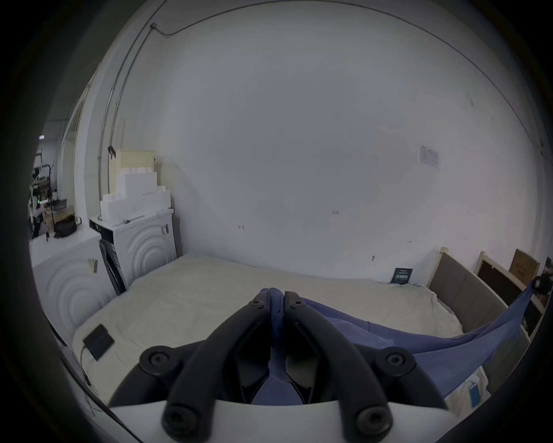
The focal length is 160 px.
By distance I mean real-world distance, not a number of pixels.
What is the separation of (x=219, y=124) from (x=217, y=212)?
66.6 cm

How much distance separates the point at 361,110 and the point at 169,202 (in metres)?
1.589

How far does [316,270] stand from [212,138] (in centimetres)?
124.2

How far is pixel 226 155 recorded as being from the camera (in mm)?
1068

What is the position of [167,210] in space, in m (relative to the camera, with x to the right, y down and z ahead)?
(-0.872, -0.091, 1.116)

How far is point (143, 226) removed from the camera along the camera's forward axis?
871mm

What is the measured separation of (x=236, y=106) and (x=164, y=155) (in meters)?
0.797

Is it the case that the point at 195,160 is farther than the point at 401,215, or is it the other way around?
the point at 195,160

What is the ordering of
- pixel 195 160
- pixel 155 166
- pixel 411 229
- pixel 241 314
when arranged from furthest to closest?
pixel 155 166 > pixel 195 160 > pixel 411 229 > pixel 241 314

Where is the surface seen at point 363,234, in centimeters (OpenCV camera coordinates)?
(58.2, 8.0, 99.6)

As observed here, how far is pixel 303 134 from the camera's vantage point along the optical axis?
93.1cm

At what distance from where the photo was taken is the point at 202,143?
3.559ft

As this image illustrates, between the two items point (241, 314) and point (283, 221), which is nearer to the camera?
point (241, 314)

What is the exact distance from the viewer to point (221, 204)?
1.169 meters

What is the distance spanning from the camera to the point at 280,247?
1146 mm

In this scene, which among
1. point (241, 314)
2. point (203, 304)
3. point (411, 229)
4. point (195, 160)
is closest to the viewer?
point (241, 314)

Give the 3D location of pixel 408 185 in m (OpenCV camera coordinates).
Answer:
(0.881, -0.245, 0.850)

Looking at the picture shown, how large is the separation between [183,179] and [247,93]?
2.794 ft

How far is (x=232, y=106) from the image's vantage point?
3.179 feet

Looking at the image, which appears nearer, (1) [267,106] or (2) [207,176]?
(1) [267,106]

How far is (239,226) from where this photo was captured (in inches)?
46.45

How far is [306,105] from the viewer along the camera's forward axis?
0.874 metres

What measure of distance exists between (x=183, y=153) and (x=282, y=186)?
89.1cm
